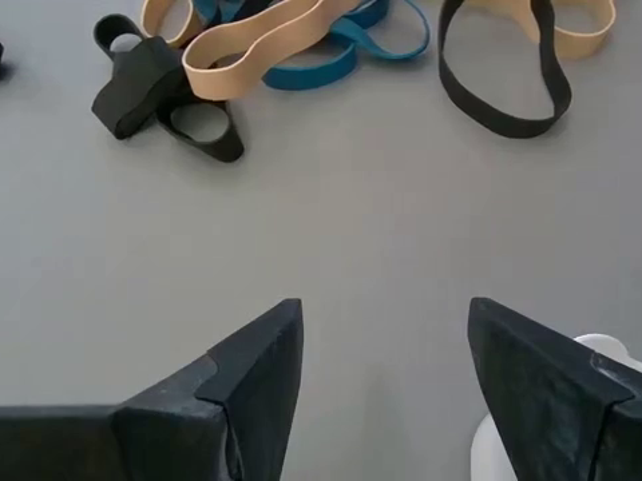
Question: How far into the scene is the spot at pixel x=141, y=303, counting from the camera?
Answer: Approx. 19.7 centimetres

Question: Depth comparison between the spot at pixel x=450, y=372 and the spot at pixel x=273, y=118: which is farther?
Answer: The spot at pixel x=273, y=118

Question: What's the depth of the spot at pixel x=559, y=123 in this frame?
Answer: Approx. 22.1 centimetres

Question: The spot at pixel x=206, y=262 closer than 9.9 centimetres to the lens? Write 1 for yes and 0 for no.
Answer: 0

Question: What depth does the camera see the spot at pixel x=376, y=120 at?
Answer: Approx. 23.0 centimetres

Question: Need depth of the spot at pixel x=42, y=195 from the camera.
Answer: Approx. 22.5 centimetres

